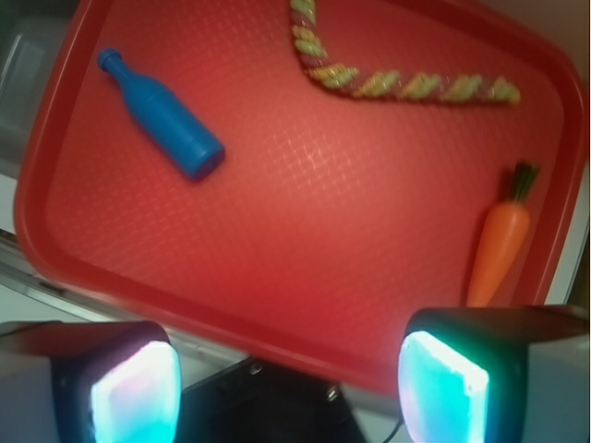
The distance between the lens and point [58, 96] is 22.4 cm.
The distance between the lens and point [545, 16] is 23.5 cm.
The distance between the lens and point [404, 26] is 24.2 cm.
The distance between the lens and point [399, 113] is 24.6 cm.
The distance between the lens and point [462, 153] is 24.8 cm.
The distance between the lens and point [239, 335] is 23.6 cm.
